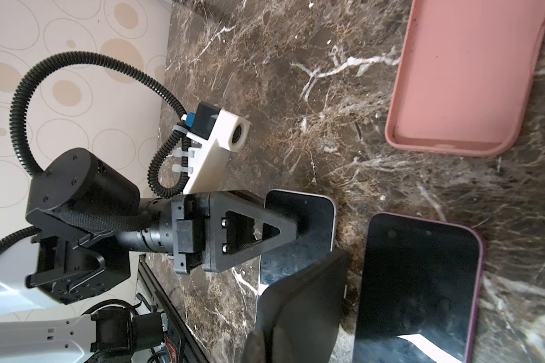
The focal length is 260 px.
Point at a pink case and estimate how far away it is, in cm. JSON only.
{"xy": [470, 66], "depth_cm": 16.1}
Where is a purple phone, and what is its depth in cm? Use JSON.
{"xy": [417, 315], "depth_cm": 17.0}
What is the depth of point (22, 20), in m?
0.590
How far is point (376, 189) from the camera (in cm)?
20.7
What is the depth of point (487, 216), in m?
0.151
